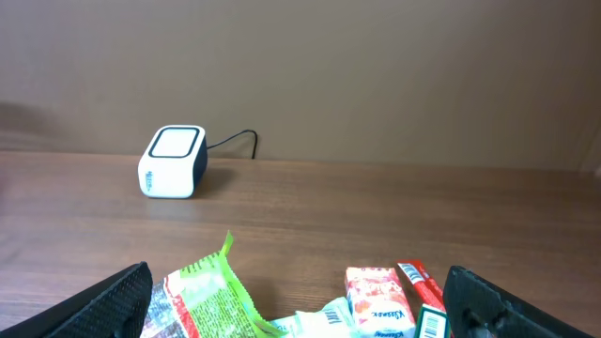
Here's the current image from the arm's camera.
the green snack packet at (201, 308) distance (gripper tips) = 18.2 cm
